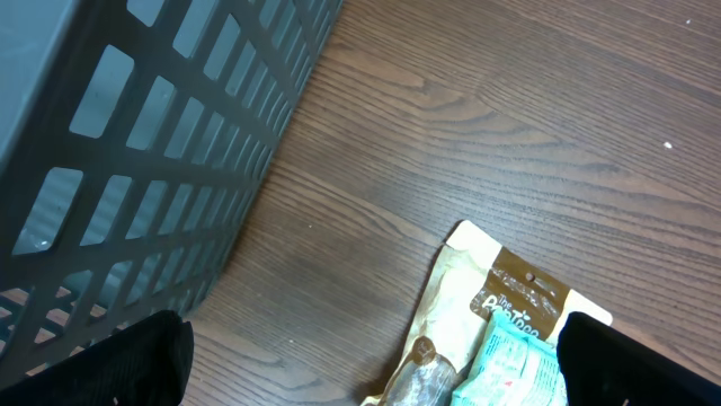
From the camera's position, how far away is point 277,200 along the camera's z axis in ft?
1.106

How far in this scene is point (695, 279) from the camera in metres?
0.312

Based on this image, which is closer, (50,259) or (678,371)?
(678,371)

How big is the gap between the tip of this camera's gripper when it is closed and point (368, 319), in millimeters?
243

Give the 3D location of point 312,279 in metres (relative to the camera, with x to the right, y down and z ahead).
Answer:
(-0.046, 0.068, 0.333)

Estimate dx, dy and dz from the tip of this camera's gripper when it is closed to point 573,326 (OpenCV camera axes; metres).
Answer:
(0.052, -0.004, -0.007)

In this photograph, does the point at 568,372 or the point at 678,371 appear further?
the point at 568,372

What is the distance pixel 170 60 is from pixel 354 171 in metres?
0.213

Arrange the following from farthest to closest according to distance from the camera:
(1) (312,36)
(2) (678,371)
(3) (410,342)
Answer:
(3) (410,342), (1) (312,36), (2) (678,371)

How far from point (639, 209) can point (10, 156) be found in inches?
15.80

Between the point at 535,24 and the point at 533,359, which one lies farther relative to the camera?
the point at 535,24

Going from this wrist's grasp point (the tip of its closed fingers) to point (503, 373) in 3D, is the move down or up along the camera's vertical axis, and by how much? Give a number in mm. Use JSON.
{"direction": "down", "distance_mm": 97}

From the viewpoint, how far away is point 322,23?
285 millimetres

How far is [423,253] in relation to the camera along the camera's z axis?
327 millimetres

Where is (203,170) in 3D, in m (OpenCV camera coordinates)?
(-0.088, -0.018, 0.201)

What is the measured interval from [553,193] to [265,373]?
1.005ft

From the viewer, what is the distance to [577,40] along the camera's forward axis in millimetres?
327

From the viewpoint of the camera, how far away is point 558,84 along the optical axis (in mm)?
326

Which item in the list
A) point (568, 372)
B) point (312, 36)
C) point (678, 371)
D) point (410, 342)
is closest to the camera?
point (678, 371)

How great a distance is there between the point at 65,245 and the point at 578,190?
35.4cm

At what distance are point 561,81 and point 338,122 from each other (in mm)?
204

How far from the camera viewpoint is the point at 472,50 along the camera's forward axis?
0.333 m

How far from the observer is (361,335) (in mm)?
328

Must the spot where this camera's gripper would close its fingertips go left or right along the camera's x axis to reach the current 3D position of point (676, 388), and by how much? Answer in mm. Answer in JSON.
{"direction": "right", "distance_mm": 52}

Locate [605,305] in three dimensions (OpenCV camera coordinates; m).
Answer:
(0.212, 0.088, 0.316)

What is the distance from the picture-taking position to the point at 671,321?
312mm

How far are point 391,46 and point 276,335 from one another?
28.5 centimetres
